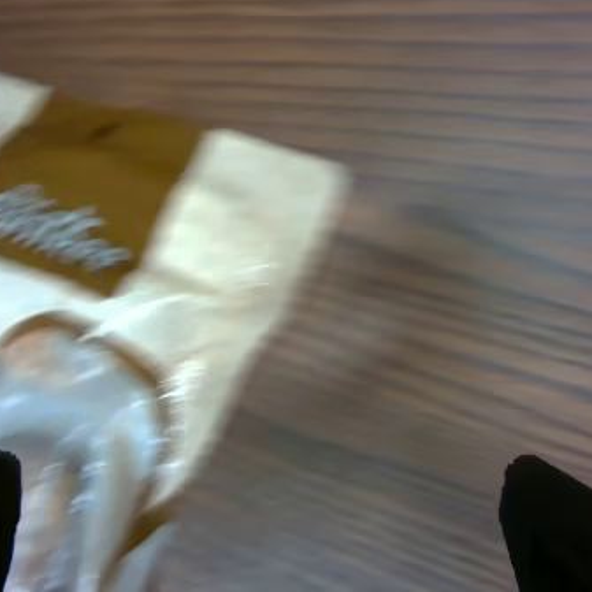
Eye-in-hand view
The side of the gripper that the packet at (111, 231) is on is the left.
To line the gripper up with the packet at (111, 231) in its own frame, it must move 1.2 cm up.
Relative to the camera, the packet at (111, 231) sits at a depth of 16.9 cm.
